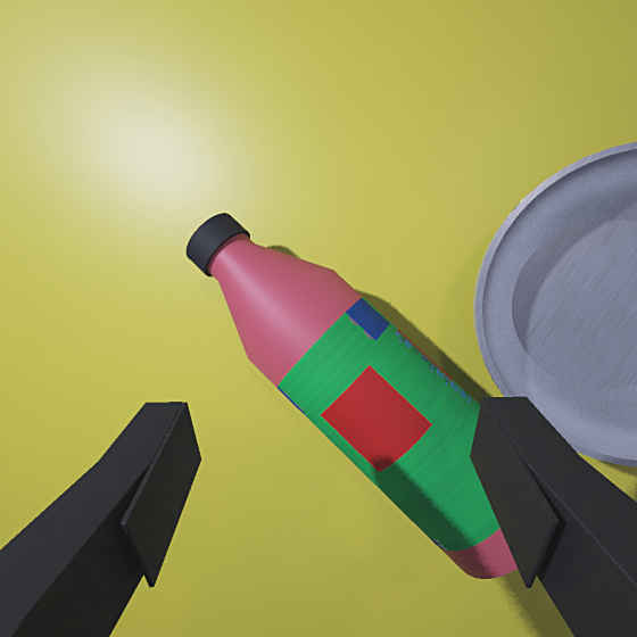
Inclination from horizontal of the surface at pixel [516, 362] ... 37°
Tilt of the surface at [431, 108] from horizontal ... 0°
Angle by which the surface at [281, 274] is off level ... 42°
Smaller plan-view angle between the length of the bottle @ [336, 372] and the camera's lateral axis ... 43°
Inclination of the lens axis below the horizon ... 78°
